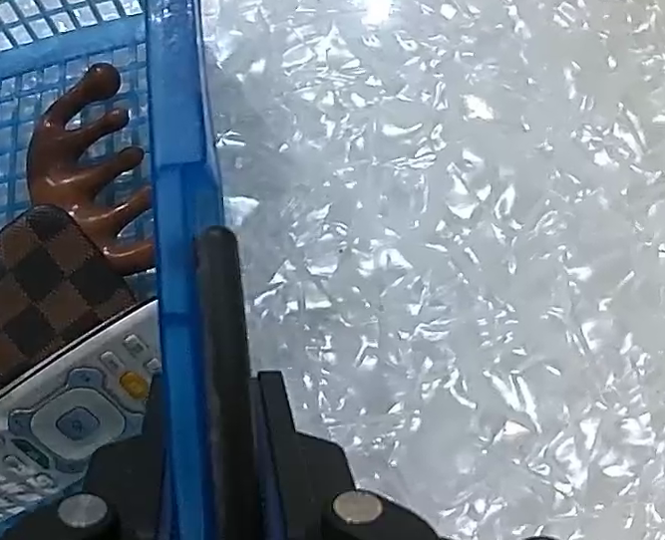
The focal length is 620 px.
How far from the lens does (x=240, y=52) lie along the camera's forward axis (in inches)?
10.26

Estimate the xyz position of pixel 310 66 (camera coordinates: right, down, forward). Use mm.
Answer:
(-8, -88, 257)

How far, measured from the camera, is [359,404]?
0.220 m

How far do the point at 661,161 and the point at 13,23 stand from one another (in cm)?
30.2

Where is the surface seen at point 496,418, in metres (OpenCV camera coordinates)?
(0.062, 0.055, 0.217)

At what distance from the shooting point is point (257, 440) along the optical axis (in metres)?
0.093

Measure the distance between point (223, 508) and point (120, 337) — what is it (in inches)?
4.60

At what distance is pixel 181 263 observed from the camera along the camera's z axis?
9.6 centimetres

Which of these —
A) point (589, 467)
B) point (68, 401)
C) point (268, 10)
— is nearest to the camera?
point (68, 401)

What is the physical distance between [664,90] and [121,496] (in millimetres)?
277

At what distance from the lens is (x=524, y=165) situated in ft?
0.791

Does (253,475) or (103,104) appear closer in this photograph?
(253,475)

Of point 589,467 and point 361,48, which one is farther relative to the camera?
point 361,48

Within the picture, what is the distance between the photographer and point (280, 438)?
0.307 ft

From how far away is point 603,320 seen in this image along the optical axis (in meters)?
0.224

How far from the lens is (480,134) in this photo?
24.6 cm

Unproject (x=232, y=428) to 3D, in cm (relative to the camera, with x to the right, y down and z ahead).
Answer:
(-1.4, 2.4, 8.7)

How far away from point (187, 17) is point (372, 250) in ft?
0.463

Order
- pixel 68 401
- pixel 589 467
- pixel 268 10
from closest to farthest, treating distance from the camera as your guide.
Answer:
1. pixel 68 401
2. pixel 589 467
3. pixel 268 10

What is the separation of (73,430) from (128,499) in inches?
5.00

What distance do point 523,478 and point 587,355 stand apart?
5.2 cm

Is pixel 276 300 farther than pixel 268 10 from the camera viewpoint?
No

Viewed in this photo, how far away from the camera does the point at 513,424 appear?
0.216 metres
